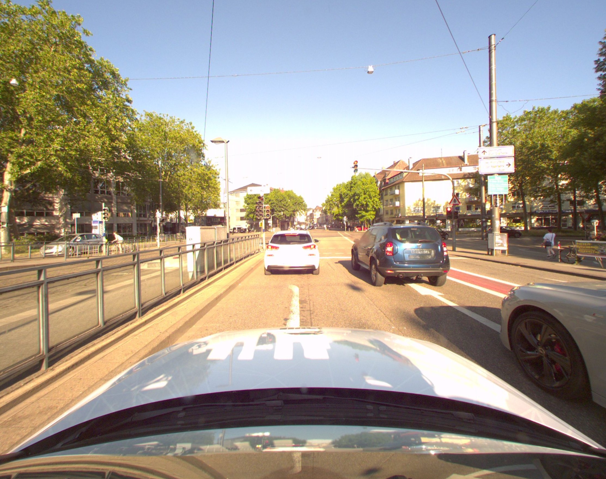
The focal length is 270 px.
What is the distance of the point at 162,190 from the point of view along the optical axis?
150ft

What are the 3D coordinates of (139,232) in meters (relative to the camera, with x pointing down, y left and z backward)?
(-1.41, 33.84, -54.18)

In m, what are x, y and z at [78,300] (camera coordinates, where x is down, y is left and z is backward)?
(1.10, 4.14, -4.87)

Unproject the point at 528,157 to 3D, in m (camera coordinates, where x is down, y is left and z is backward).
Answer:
(-9.83, -27.32, -32.33)

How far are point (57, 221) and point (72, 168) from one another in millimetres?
26593

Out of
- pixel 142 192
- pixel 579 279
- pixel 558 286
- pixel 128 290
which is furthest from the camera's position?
pixel 142 192

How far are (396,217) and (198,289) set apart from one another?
64.7 m

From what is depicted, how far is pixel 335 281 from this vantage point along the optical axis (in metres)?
7.46

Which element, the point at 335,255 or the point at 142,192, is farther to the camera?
the point at 142,192

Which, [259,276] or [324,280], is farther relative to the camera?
[259,276]

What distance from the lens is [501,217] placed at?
55.3 meters

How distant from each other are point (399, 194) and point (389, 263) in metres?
60.9

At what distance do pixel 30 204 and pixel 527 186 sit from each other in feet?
231

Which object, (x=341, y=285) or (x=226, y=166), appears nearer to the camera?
(x=341, y=285)

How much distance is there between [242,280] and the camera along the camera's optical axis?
778cm

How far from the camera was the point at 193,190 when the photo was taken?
143ft

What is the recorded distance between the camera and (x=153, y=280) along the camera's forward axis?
659cm

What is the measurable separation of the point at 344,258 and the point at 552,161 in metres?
37.7

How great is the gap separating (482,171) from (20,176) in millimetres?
32919

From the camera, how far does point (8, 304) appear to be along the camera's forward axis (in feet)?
19.3

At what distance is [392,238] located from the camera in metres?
6.53

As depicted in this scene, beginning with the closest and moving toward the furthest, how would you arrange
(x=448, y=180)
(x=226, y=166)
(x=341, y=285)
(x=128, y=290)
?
(x=128, y=290), (x=341, y=285), (x=226, y=166), (x=448, y=180)

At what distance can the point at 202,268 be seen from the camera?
264 inches
